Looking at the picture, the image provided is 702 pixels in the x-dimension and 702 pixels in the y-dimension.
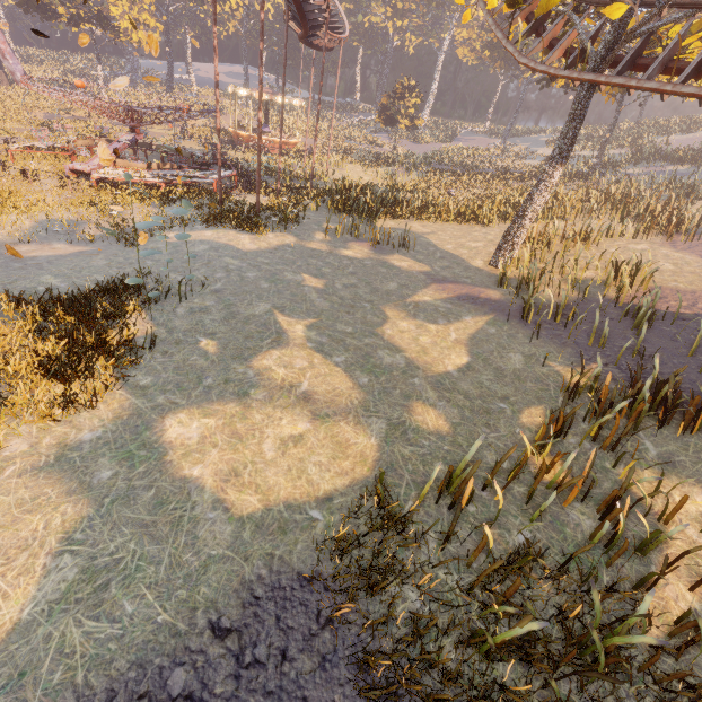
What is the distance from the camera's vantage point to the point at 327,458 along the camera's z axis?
6.26 metres

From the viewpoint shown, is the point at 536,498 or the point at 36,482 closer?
the point at 36,482

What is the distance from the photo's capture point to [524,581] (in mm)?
5124

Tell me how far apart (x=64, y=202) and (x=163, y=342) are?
13176mm

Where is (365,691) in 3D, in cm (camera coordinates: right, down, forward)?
(15, 363, 390)

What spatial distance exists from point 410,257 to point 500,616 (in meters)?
13.5

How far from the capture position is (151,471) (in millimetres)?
5512

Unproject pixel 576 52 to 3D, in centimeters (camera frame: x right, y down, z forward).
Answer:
(737, -979, 1180)

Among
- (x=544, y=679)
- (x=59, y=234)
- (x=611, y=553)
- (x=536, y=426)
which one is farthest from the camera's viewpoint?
(x=59, y=234)

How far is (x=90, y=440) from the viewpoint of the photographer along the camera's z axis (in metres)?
5.76

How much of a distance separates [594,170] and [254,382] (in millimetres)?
35399

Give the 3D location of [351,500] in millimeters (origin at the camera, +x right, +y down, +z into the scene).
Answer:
(5, 2244, 5453)

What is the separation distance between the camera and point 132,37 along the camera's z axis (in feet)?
138

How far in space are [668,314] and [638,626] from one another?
9961mm

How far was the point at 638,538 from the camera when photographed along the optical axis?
19.2 ft

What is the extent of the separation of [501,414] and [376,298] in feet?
18.0

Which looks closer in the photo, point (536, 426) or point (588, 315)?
point (536, 426)

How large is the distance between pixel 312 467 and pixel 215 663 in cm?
270

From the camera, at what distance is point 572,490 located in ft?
19.8

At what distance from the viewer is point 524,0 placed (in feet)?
43.9

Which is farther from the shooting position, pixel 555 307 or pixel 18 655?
pixel 555 307

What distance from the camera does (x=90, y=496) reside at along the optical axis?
505cm

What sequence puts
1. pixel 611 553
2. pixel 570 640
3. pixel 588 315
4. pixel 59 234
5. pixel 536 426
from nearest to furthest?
pixel 570 640
pixel 611 553
pixel 536 426
pixel 588 315
pixel 59 234
